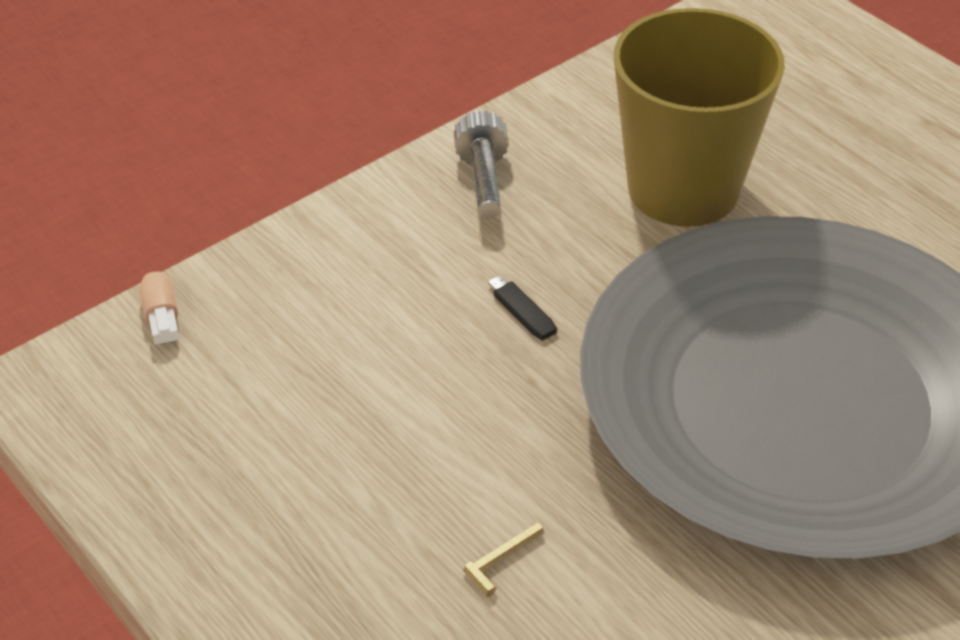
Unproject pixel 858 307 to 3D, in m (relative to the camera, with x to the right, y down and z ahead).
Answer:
(0.181, -0.006, 0.755)

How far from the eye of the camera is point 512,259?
788 mm

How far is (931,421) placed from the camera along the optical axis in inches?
27.90

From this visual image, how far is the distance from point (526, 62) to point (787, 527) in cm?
154.6

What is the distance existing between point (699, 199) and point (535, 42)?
1.419 metres

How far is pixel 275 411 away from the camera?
72.0 cm

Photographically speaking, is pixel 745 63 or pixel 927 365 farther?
pixel 745 63

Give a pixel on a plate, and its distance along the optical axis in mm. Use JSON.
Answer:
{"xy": [785, 384], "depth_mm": 724}

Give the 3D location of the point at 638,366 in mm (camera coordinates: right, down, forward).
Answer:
(73, 21, 723)

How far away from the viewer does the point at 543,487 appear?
0.689m

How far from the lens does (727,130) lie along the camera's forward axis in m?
0.747

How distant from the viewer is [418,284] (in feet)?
2.547

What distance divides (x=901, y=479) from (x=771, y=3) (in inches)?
14.26

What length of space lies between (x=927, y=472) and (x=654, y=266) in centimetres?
16.0

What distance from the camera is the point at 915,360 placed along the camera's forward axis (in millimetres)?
733

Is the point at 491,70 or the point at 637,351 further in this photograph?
the point at 491,70

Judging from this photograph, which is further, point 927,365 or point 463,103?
point 463,103

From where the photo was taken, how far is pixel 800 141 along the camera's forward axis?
2.790 feet
